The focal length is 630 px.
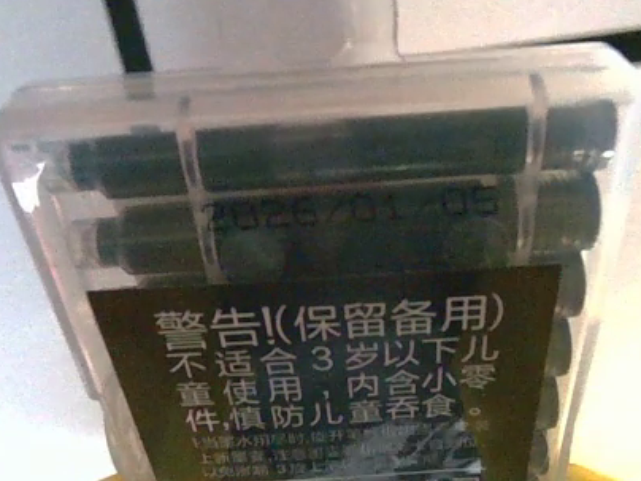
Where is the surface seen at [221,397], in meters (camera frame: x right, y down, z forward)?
(-0.011, 0.018, 0.069)

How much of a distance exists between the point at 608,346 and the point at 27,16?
0.086 metres

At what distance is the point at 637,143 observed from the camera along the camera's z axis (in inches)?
2.81

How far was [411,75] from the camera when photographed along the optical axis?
0.063 metres

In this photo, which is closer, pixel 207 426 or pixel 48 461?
pixel 207 426

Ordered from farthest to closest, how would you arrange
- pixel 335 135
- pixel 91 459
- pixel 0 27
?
pixel 91 459, pixel 0 27, pixel 335 135

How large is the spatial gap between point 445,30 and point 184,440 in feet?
0.183

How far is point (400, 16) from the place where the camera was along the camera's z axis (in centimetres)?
7.2

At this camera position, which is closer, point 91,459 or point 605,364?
point 605,364

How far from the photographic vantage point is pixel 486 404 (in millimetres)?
68

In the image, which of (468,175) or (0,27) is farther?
(0,27)

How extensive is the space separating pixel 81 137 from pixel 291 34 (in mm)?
29

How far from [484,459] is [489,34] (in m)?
0.049

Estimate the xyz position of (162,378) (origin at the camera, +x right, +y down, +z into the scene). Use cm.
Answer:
(-1.7, 1.5, 6.8)

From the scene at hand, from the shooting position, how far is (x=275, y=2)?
7.3 centimetres

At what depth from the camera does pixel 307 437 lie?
0.072 m

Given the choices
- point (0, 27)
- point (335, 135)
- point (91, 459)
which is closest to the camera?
point (335, 135)

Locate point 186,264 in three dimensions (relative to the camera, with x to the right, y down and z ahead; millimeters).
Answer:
(-13, 2, 61)

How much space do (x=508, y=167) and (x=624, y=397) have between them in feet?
0.171

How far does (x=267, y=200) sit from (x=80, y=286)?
0.021m

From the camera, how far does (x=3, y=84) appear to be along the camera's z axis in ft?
0.265

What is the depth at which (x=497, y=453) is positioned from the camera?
0.072 metres

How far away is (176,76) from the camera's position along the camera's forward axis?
0.072 m
